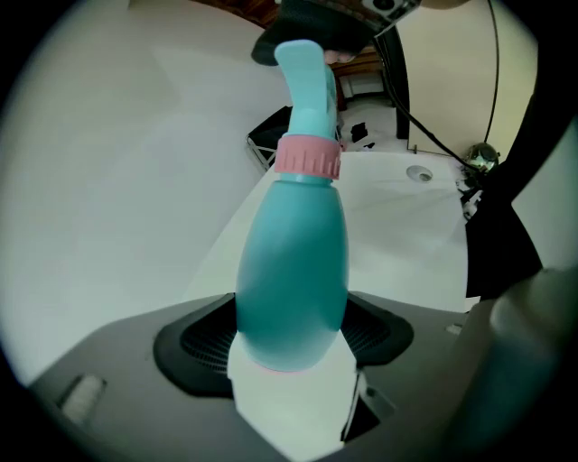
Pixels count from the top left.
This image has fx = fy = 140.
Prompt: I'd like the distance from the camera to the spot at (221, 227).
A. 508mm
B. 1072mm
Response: B. 1072mm

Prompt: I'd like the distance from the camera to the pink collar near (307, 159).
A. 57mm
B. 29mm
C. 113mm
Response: A. 57mm

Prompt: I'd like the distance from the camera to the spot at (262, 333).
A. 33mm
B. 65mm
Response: B. 65mm

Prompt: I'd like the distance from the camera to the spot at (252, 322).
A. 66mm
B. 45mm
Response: A. 66mm

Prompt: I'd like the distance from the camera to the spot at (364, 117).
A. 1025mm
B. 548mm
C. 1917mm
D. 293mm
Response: C. 1917mm

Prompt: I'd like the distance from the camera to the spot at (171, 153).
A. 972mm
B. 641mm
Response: B. 641mm

